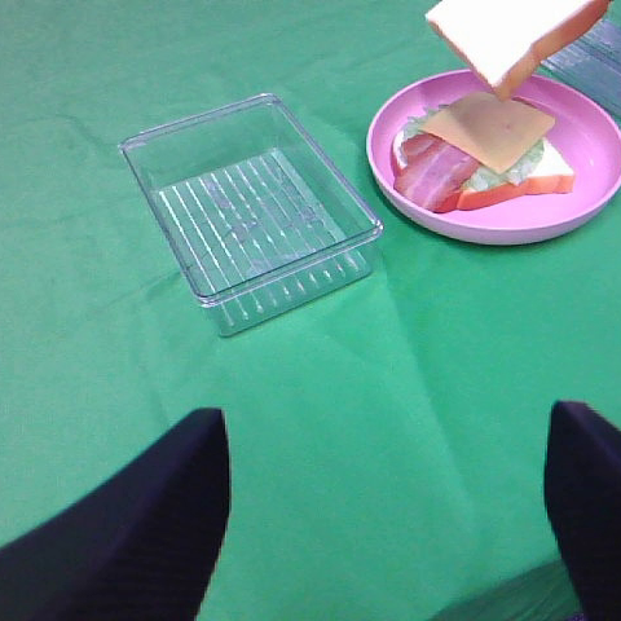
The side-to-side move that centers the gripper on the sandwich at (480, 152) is 83mm to the right.
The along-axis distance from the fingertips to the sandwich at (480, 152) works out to 410mm.
